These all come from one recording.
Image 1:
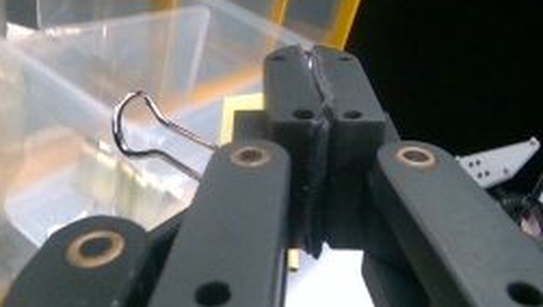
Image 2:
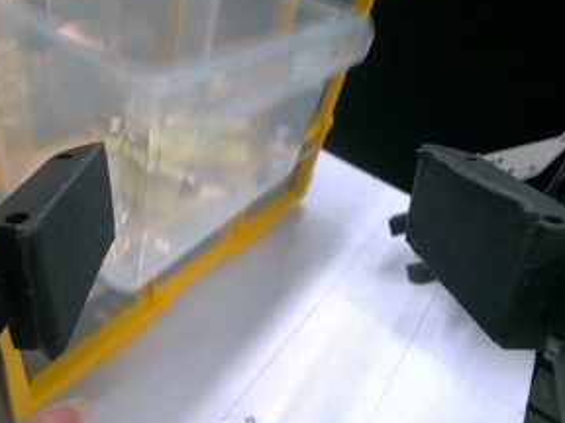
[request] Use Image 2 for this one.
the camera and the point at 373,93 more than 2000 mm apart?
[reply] No.
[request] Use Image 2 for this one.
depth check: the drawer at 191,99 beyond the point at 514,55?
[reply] No.
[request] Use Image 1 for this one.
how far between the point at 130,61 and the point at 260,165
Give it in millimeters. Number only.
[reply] 152
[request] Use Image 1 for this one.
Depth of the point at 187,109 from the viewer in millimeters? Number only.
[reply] 260
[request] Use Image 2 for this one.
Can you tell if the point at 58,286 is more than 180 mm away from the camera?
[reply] No.
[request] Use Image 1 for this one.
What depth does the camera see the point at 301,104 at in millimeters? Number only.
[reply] 96
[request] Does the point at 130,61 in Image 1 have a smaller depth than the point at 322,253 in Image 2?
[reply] Yes.
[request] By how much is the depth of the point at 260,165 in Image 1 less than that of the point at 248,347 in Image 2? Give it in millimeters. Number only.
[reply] 302
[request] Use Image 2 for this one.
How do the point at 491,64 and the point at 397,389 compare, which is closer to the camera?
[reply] point at 397,389
